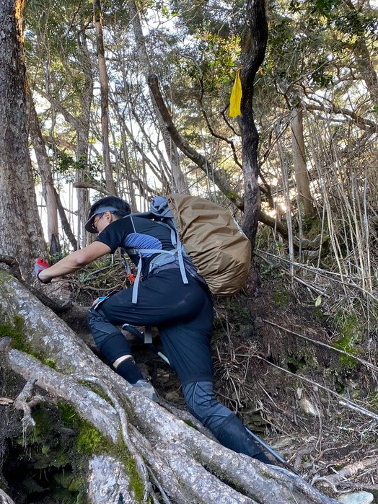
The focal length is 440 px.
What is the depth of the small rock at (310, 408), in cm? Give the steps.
Opposite edges: (299, 400), (319, 416)
Actual span ≈ 20.1 cm
Span in the image = √((319 - 299)² + (416 - 400)²) = 26 px
Depth = focal length × actual span / span in the image = 440 × 20.1 / 26 = 340.2 cm
